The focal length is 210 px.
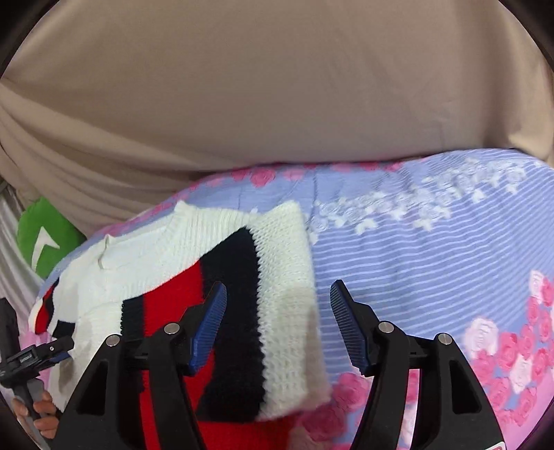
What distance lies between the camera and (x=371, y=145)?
8.92 inches

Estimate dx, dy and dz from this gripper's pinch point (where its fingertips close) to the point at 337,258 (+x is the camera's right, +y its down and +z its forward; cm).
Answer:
(4.4, -1.8, 2.5)

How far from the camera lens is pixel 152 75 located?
15.3 cm

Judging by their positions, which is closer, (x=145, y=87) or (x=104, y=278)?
(x=145, y=87)

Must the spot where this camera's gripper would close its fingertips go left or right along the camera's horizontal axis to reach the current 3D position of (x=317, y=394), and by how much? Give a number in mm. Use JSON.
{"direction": "right", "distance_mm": 22}

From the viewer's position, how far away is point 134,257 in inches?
8.91

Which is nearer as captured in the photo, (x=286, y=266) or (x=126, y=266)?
(x=286, y=266)

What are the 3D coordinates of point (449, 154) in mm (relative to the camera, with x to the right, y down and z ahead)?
(197, -89, 173)

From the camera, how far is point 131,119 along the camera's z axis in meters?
0.20

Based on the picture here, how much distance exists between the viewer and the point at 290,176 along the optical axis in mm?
239

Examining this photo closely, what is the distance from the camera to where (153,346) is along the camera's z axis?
61mm

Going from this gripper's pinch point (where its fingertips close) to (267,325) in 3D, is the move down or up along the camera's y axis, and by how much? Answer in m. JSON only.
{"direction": "down", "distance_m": 0.022}

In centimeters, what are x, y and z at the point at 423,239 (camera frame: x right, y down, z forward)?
(11.1, 0.4, 13.4)

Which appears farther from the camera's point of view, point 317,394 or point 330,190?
point 330,190

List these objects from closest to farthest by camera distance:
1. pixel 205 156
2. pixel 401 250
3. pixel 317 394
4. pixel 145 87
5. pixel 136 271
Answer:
pixel 317 394
pixel 401 250
pixel 145 87
pixel 136 271
pixel 205 156

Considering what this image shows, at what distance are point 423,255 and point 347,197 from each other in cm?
8.9

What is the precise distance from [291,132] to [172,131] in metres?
0.14

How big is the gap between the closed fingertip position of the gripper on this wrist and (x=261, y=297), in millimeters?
18

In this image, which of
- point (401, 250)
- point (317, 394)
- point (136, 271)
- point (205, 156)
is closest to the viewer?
point (317, 394)

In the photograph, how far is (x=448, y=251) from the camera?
12.0 centimetres

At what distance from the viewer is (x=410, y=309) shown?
0.364ft

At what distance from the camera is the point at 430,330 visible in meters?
0.10

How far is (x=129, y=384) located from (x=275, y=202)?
0.20 metres

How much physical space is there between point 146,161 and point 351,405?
37.0 cm

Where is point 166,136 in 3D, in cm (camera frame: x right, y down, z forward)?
(-13.9, -12.3, 22.7)

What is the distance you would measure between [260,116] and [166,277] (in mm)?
194

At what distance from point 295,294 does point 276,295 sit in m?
0.01
